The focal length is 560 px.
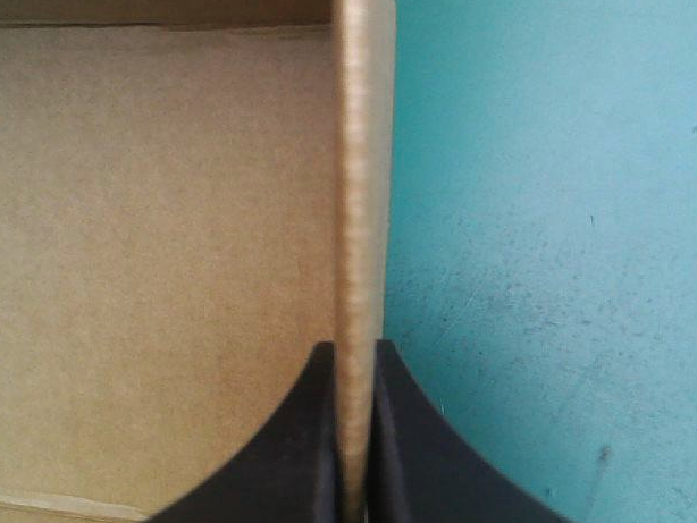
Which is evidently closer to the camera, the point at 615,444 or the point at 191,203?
the point at 191,203

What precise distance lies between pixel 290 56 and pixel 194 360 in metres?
0.104

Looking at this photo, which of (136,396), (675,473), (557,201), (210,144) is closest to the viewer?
(210,144)

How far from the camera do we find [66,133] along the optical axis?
18.1 cm

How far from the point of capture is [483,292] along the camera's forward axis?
37.9 centimetres

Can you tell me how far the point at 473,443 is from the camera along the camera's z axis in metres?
0.353

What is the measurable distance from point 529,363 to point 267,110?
10.13 inches

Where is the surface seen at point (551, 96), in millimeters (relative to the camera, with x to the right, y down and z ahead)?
(147, -120, 405)

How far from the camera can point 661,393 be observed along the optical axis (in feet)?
1.084

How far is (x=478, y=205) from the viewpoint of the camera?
0.397 metres

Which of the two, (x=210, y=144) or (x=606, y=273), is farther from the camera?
(x=606, y=273)

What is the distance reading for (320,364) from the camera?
107 millimetres

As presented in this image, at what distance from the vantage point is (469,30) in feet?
1.457

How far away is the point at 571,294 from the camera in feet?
1.184

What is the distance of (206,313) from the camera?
18.6 cm

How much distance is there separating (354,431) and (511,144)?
0.350 metres

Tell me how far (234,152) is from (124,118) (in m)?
0.037

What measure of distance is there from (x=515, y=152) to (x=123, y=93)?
29.7 cm

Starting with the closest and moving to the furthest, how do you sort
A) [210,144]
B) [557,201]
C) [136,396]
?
1. [210,144]
2. [136,396]
3. [557,201]

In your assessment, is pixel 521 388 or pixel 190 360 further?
pixel 521 388

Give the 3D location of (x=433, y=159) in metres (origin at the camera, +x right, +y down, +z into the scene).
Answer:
(0.064, -0.077, 0.419)

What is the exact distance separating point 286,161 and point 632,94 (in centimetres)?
31.7

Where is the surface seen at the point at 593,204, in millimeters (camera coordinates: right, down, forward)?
(162, -38, 373)
